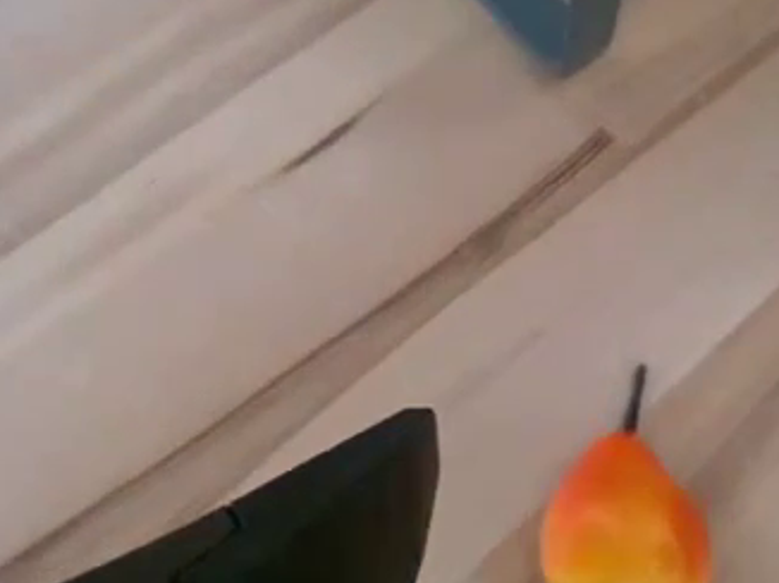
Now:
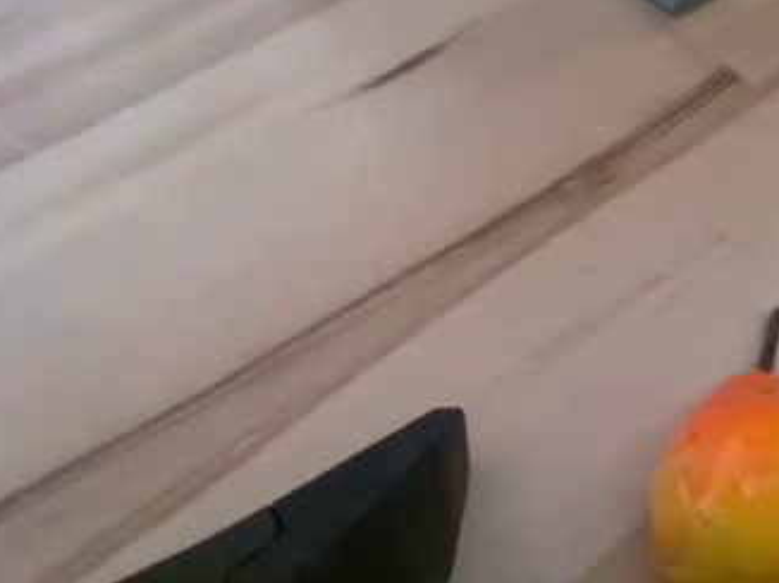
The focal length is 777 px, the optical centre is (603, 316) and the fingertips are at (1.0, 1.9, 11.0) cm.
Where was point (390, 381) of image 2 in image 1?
[326, 430]
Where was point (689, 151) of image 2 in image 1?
[569, 214]
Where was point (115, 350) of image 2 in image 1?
[118, 412]
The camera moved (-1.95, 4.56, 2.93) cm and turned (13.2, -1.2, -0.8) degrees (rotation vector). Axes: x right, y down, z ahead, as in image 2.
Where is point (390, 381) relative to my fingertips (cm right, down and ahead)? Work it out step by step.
In image 1: (326, 430)
Lens distortion: small
Corrected for the turn = (326, 430) rotated by (-13.2, 1.2, 0.8) degrees = (325, 617)
Parallax in y = 617 - 381 = 236 px
Pixels from centre = 617 - 316 = 301 px
Depth = (focal length * move down - pixels from centre * move ahead) / parallax = (777 * 4.56 - 301 * 2.93) / 236 = (3543.12 - 881.93) / 236 = 2661.19 / 236 = 11.3 cm
Right of the camera = (x - centre x) * depth / focal length = (390 - 603) * 11.3 / 777 = -3.1 cm
Down from the camera = (y - centre y) * depth / focal length = (381 - 316) * 11.3 / 777 = 0.9 cm
From the fingertips = (right, down, depth) - fingertips = (-3.1, 0.9, 11.3) - (1.0, 1.9, 11.0) = (-4.1, -1.0, 0.3) cm
Between the fingers? maybe
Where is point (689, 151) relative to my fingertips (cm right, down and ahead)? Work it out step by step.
In image 1: (569, 214)
Lens distortion: small
Corrected for the turn = (569, 214) rotated by (-13.2, 1.2, 0.8) degrees = (586, 394)
Parallax in y = 394 - 151 = 243 px
Pixels from centre = 394 - 316 = 78 px
Depth = (focal length * move down - pixels from centre * move ahead) / parallax = (777 * 4.56 - 78 * 2.93) / 243 = (3543.12 - 228.54) / 243 = 3314.58 / 243 = 13.6 cm
Right of the camera = (x - centre x) * depth / focal length = (689 - 603) * 13.6 / 777 = 1.5 cm
Down from the camera = (y - centre y) * depth / focal length = (151 - 316) * 13.6 / 777 = -2.9 cm
From the fingertips = (right, down, depth) - fingertips = (1.5, -2.9, 13.6) - (1.0, 1.9, 11.0) = (0.5, -4.8, 2.6) cm
Between the fingers? no
